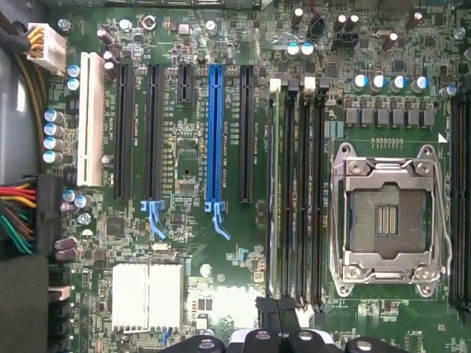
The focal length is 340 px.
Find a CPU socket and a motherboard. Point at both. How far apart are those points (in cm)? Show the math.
CPU socket: at (389, 235), depth ≈ 22.4 cm
Motherboard: at (284, 150), depth ≈ 22.6 cm
Difference across the image ≈ 9.0 cm
Depth difference = 22.6 - 22.4 = 0.2 cm
Straight-line distance = sqrt(difference across the image^2 + depth difference^2) = sqrt(9.0^2 + 0.2^2) = 9.0 cm
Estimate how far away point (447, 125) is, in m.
0.229
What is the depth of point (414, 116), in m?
0.222
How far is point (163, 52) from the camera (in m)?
0.228
